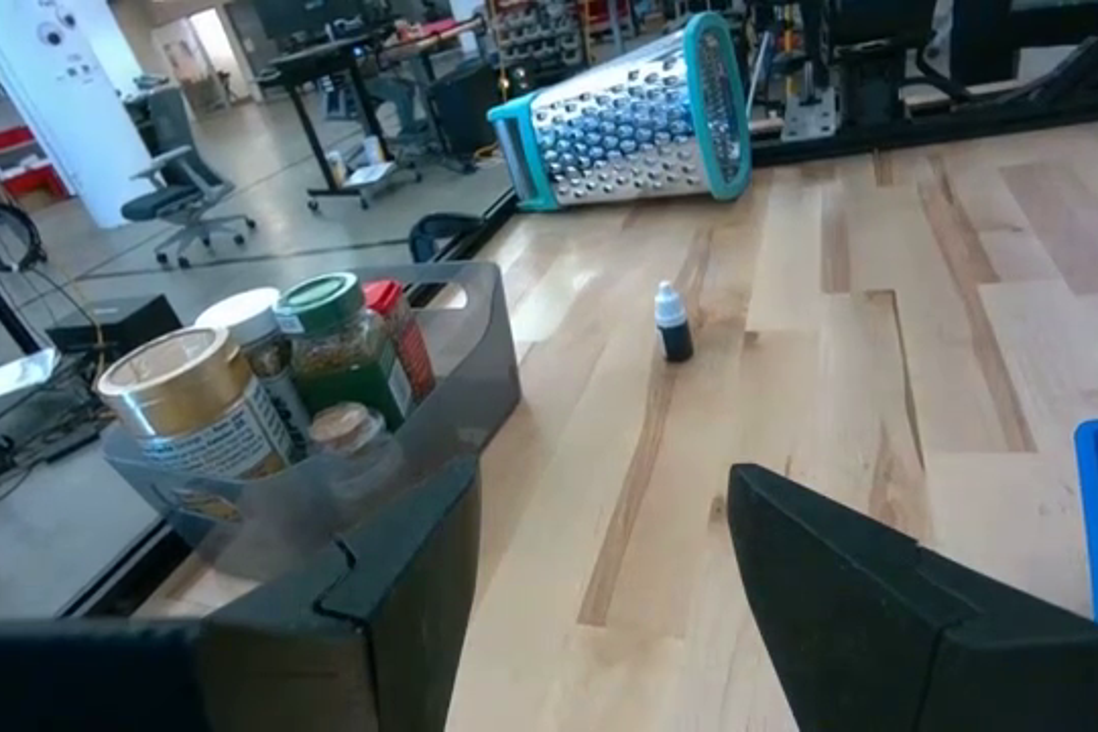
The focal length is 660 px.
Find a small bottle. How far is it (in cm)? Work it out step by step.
Position in the image: (669, 308)
Endpoints: (662, 283), (682, 360)
Size in the image = sqrt((682 - 662)^2 + (360 - 283)^2) = 80 px
Real size ≈ 4.8 cm
Distance = focal length * real size / size in the image = 660 * 4.8 / 80 = 39.6 cm
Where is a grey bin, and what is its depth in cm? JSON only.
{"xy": [289, 509], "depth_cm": 26.7}
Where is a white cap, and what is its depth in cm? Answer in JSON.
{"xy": [240, 314], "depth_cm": 33.0}
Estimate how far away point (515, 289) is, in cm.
55.6
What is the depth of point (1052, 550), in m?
0.24
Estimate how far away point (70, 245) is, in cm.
514.8
